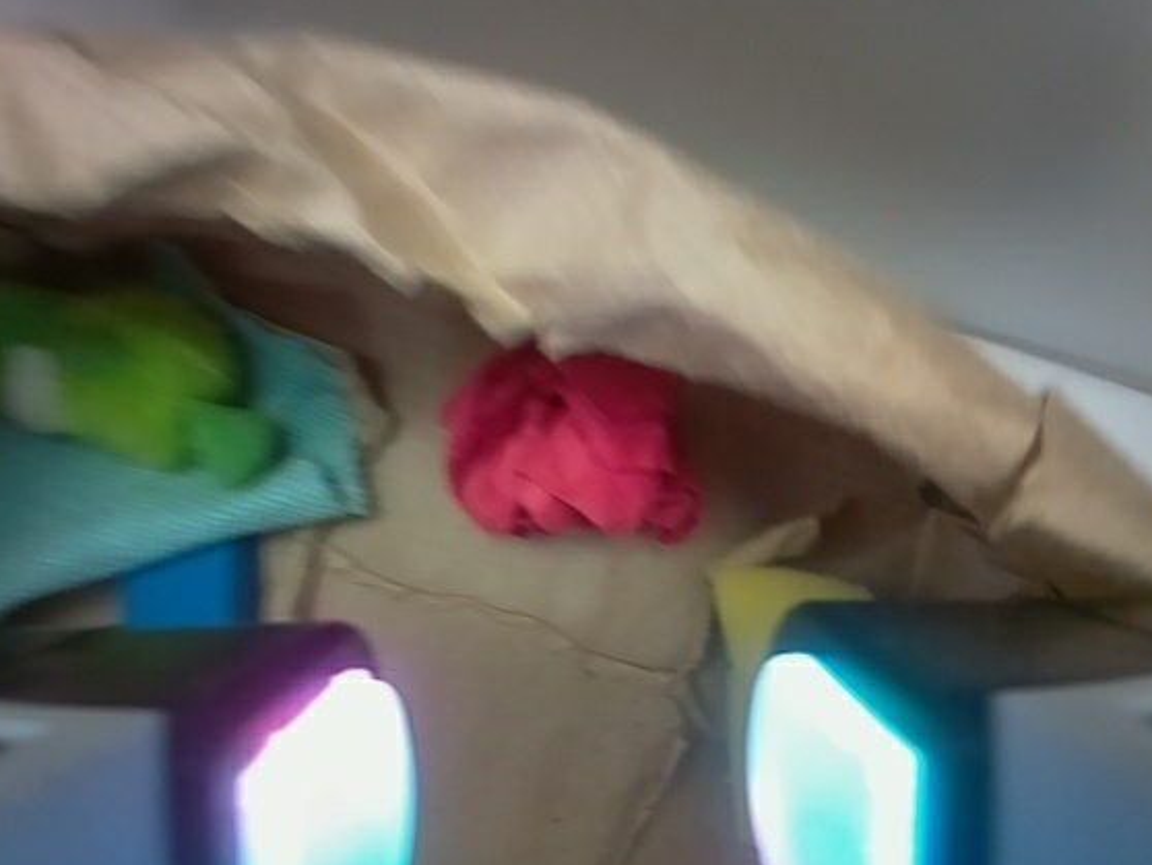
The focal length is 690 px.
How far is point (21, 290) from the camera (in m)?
0.15
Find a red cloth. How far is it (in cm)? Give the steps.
Pixel: (562, 444)
Edges: (451, 436), (674, 447)
Size in the image = √((674 - 451)² + (447 - 436)²) = 223 px
Real size ≈ 5.1 cm
Distance from the camera = focal length · real size / size in the image = 690 · 5.1 / 223 = 15.8 cm
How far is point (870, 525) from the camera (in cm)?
17.0
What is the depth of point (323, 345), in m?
0.17
